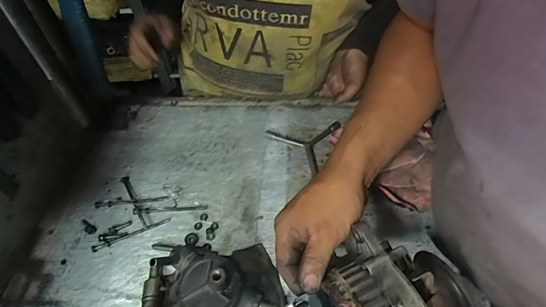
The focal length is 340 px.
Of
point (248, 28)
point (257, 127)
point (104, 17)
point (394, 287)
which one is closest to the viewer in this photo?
point (394, 287)

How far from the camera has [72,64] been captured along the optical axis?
514mm

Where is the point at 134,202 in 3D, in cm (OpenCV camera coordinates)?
(-19.5, 7.0, 48.3)

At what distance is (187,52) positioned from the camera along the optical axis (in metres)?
0.60

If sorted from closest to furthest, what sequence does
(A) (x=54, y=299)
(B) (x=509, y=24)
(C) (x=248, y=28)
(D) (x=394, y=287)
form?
(B) (x=509, y=24), (D) (x=394, y=287), (A) (x=54, y=299), (C) (x=248, y=28)

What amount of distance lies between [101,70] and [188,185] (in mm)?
219

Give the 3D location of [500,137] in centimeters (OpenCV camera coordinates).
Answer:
(17.3, -1.3, 25.9)

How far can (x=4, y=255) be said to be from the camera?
1.371 ft

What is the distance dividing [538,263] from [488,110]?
0.434 feet

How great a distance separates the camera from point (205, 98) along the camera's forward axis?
631 millimetres

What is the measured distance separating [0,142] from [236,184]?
11.40 inches

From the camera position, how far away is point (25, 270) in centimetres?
43.5

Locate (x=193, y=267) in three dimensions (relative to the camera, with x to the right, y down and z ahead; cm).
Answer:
(-8.8, 12.6, 37.8)

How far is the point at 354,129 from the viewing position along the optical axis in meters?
0.37

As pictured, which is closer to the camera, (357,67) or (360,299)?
(360,299)

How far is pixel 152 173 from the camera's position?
0.52 m

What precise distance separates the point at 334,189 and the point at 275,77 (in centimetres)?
27.4

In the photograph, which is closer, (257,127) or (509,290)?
(509,290)

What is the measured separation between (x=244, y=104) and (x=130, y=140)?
0.20 metres

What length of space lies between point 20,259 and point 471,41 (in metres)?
0.55

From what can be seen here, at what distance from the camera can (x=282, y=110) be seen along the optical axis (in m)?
0.60

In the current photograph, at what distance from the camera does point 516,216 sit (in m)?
0.27

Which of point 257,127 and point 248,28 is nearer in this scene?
point 248,28
